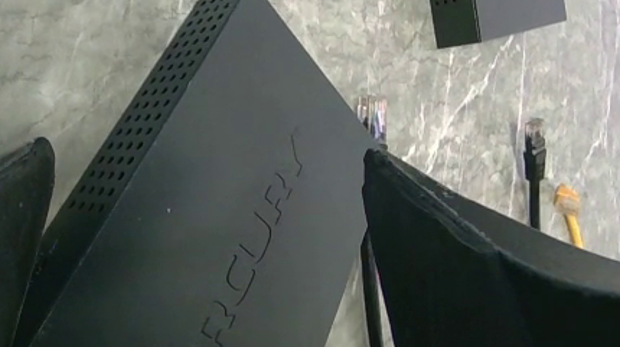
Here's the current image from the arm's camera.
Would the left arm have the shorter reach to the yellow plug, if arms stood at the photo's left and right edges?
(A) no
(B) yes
A
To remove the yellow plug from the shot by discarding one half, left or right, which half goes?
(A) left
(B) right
B
